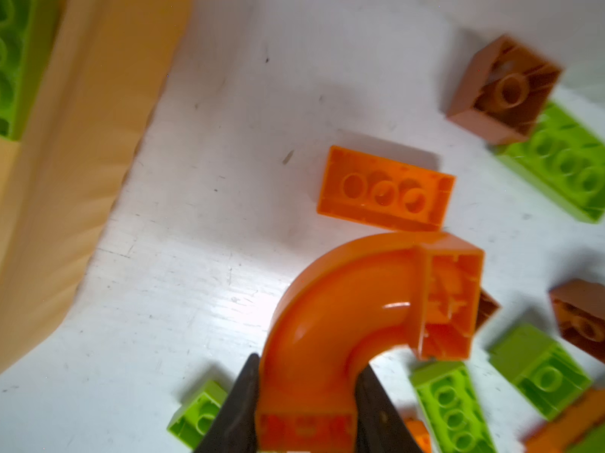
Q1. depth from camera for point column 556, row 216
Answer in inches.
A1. Around 6 inches.

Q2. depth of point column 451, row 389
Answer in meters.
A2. Around 0.15 meters.

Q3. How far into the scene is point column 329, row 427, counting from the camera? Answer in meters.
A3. Around 0.07 meters.

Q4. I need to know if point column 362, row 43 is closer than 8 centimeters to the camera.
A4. No.

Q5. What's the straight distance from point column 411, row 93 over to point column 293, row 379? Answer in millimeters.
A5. Around 133 millimeters.

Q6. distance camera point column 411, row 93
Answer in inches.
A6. Around 5 inches.

